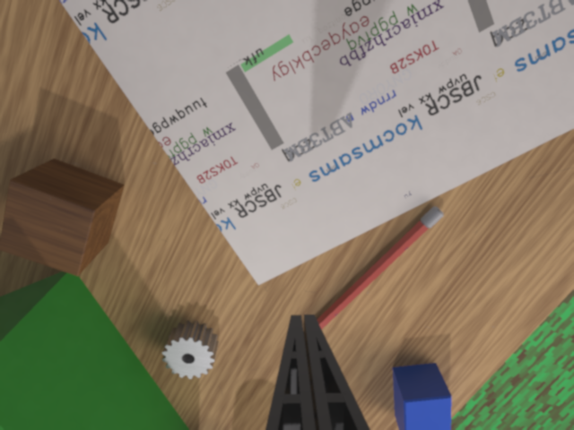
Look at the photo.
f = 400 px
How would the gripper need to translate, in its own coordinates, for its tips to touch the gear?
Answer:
59 millimeters left, then 58 millimeters down, then 58 millimeters forward.
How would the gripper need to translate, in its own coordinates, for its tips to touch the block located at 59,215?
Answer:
104 millimeters left, then 33 millimeters up, then 39 millimeters forward.
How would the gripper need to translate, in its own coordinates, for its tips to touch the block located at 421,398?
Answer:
72 millimeters right, then 84 millimeters down, then 44 millimeters forward.
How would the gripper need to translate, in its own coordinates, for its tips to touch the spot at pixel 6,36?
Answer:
130 millimeters left, then 106 millimeters up, then 75 millimeters forward.
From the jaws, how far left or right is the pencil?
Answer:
48 millimeters right.
